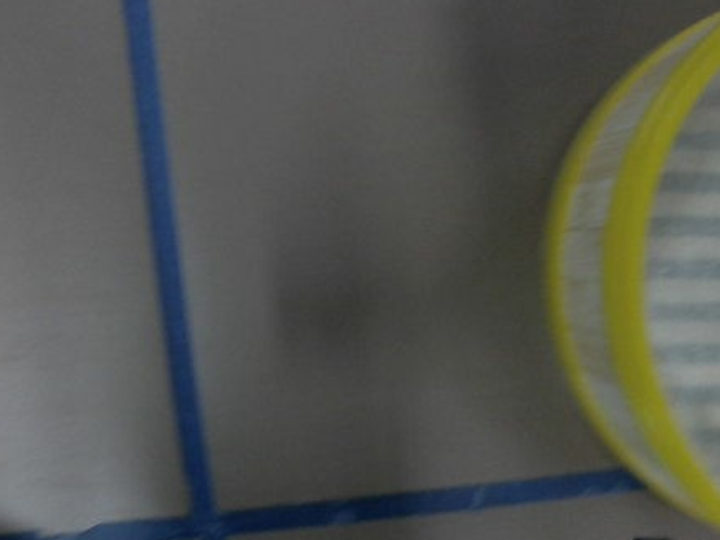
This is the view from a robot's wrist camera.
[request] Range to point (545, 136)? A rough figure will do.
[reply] The depth at point (545, 136) is 304 mm.
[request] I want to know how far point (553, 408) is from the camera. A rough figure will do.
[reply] The distance between the lens and point (553, 408) is 306 mm.
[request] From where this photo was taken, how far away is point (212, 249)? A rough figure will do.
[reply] The depth at point (212, 249) is 287 mm.
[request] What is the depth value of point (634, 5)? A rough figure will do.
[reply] Seen from the camera, point (634, 5) lies at a depth of 309 mm.
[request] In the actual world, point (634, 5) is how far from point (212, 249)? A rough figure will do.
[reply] Point (212, 249) lies at a distance from point (634, 5) of about 191 mm.
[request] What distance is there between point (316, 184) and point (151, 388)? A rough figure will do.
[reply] From point (316, 184) to point (151, 388) it is 99 mm.
